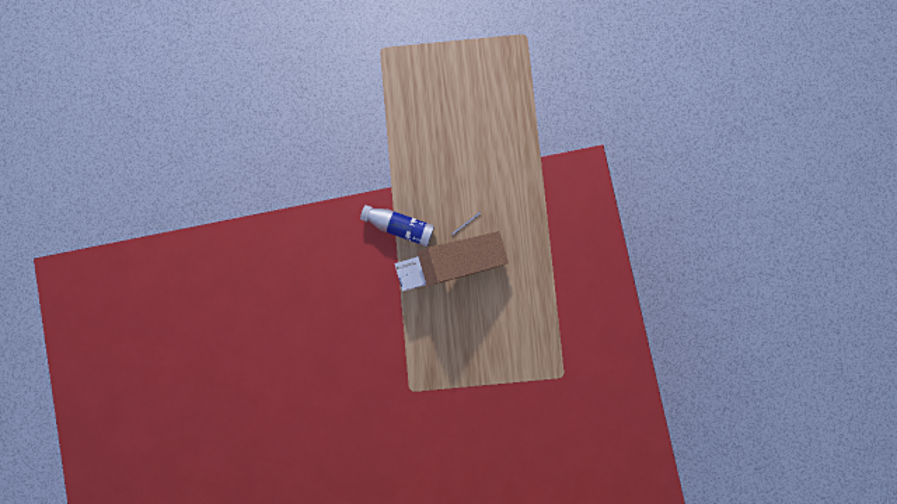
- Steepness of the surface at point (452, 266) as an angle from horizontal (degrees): 31
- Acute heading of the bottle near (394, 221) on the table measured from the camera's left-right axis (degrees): 20
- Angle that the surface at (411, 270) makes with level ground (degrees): 0
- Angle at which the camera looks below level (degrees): 85
